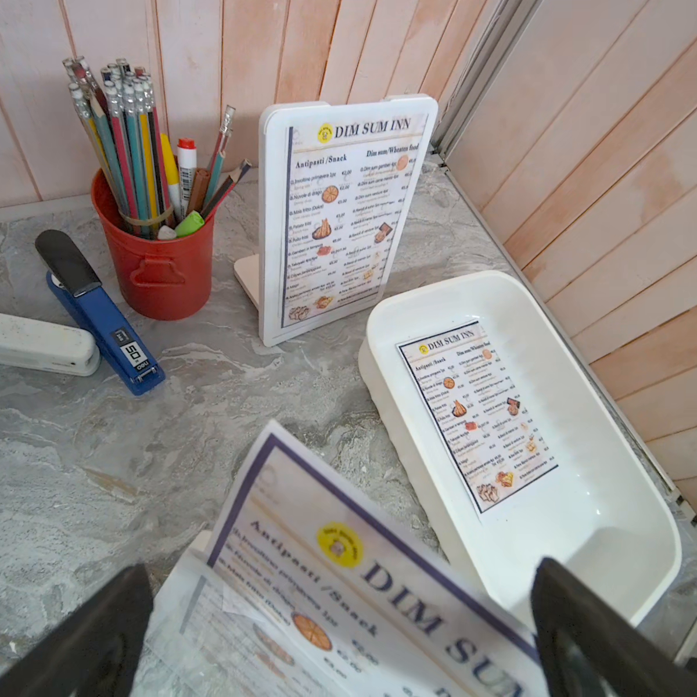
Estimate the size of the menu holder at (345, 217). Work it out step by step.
Actual span ≈ 21.0 cm
Opposite edges: (317, 327), (351, 104)
Span in the image = √((351 − 317)² + (327 − 104)²) = 226 px
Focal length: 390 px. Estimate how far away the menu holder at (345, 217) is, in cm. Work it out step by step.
Depth = focal length × actual span / span in the image = 390 × 21.0 / 226 = 36.2 cm
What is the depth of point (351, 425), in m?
0.411
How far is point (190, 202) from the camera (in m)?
0.324
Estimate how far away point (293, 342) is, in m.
0.430
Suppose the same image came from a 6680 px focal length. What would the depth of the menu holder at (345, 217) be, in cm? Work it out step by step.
Depth = focal length × actual span / span in the image = 6680 × 21.0 / 226 = 620.7 cm
